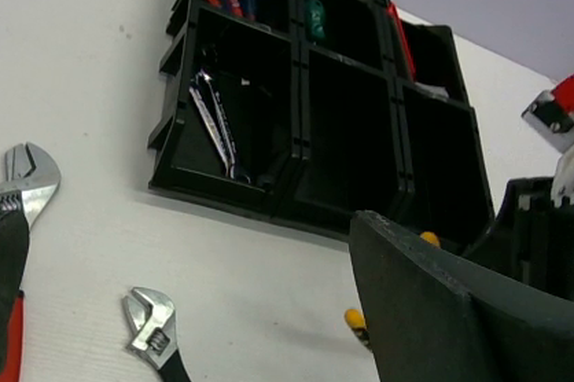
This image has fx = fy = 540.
Q: lateral offset of the wrench near (147, 307) from the end effector's fingertips.
left by 0.043 metres
How deep is the wrench near (147, 307) relative to the fingertips, in the gripper's pointing direction?
0.101 metres
